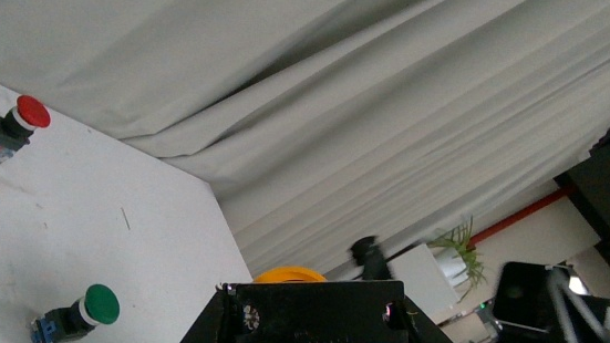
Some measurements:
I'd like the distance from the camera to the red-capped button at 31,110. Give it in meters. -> ~0.444 m
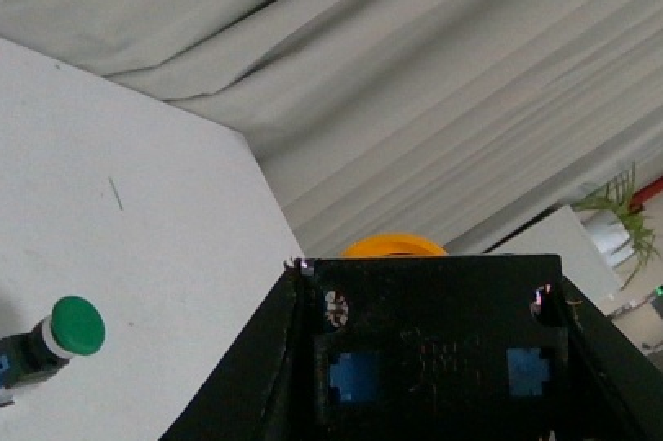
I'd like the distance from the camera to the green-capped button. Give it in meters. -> ~0.385 m
